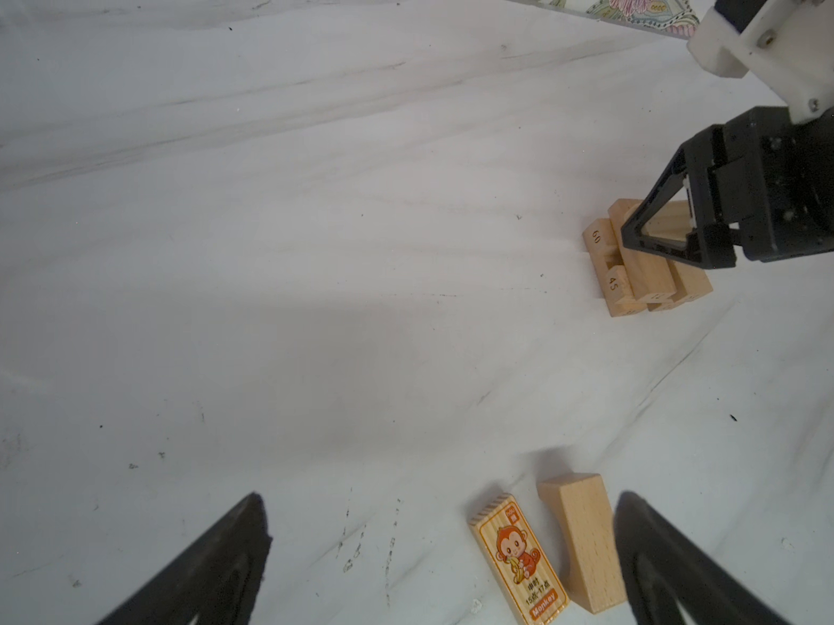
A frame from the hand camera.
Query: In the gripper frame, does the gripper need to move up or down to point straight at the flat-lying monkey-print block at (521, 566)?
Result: down
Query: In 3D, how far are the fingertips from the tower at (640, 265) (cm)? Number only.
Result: 23.1
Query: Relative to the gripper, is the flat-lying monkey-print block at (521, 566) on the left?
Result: No.
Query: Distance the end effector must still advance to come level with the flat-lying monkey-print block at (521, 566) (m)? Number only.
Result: 0.057
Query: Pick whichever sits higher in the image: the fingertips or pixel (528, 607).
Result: The fingertips.
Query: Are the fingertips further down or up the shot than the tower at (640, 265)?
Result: Down.
